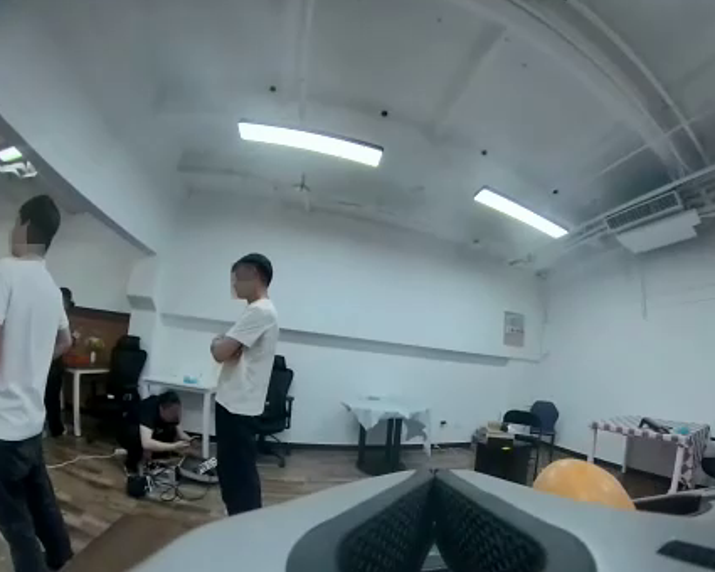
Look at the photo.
Is the spot at column 431, row 172 nearer than 2 metres to the camera or not?
Answer:
no
Tell me the distance from the viewpoint to the food at column 581, row 485.
Answer:
0.10 metres
Compute the depth of the spot at column 611, row 253 in camera coordinates.
Answer:
2.64 metres
Estimate depth: the spot at column 340, row 418.
Answer:
3.06 metres
From where the camera is, is the spot at column 233, row 148 the more distant one compared to the spot at column 233, row 216?
Answer:
no
From this vantage point, how far off is the spot at column 569, row 190?
Answer:
2.49 metres
Estimate the camera's range to the spot at column 219, row 347.
Answer:
1.25 metres
